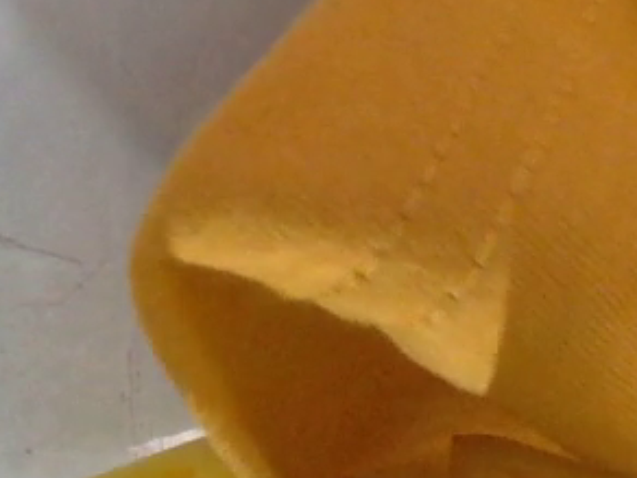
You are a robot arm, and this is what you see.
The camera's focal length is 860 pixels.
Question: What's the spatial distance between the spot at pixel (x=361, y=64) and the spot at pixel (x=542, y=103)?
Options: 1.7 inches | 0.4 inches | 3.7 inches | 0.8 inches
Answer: 0.8 inches

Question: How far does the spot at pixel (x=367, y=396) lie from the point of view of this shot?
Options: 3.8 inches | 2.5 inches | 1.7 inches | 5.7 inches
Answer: 3.8 inches

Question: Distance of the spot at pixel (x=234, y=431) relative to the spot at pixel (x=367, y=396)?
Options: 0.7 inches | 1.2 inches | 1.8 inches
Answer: 0.7 inches

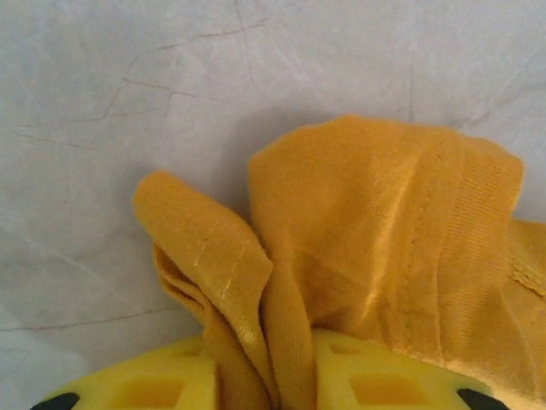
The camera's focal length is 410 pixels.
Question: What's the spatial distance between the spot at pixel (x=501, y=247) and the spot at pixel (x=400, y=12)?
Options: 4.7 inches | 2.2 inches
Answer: 2.2 inches

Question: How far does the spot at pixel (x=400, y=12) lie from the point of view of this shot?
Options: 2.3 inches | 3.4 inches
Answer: 3.4 inches

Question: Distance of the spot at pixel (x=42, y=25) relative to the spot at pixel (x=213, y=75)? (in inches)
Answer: 1.1 inches

